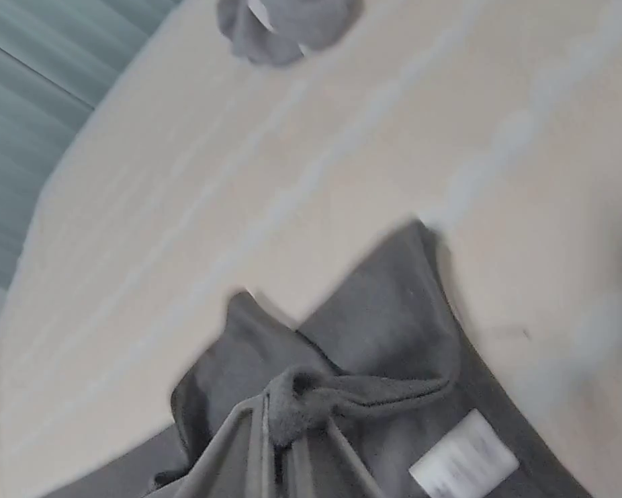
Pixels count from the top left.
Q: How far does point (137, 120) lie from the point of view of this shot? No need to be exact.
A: around 53 cm
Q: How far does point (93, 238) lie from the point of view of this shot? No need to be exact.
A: around 43 cm
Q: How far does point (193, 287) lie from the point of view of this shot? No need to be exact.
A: around 24 cm
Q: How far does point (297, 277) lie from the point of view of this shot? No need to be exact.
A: around 18 cm
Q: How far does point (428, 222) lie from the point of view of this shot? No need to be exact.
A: around 15 cm
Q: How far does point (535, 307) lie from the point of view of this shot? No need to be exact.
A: around 11 cm
